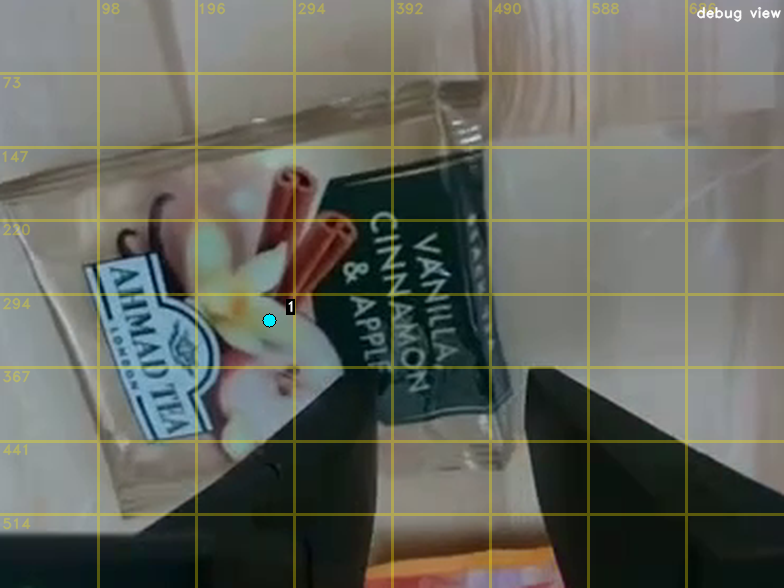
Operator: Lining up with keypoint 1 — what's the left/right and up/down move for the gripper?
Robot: Left: 3.0 cm, up: 1.0 cm
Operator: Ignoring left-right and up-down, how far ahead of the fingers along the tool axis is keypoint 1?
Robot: 0.5 cm
